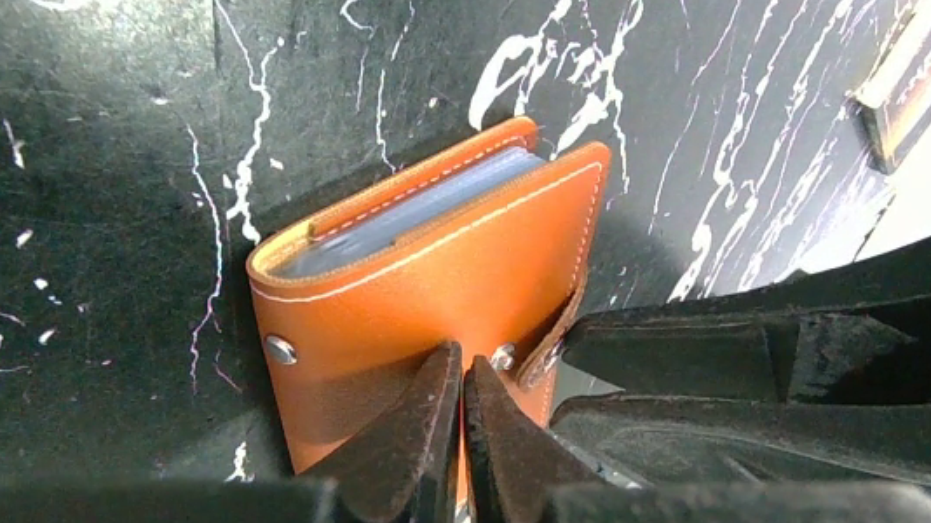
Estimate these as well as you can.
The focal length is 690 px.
Input: Does the hand's line of travel pass the card holder @ column 489, row 276 at a distance of 5 cm or less?
[a] Yes
[b] No
Output: a
